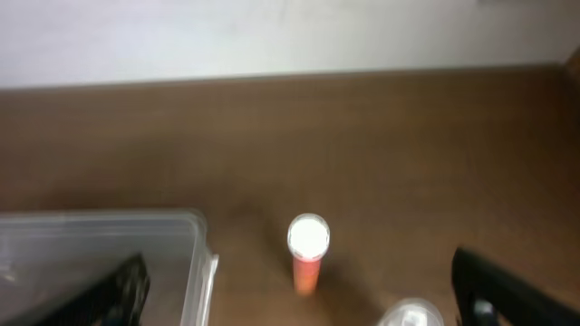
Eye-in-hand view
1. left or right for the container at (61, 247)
Left.
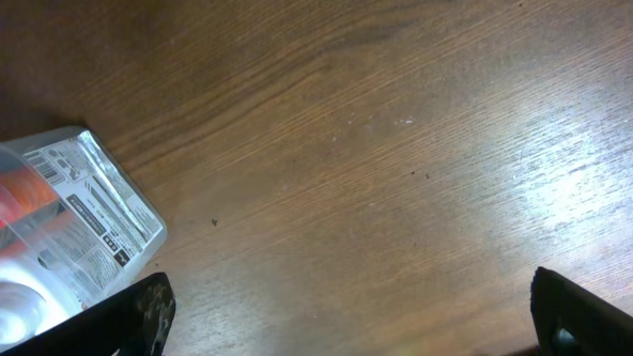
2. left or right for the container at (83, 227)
Left.
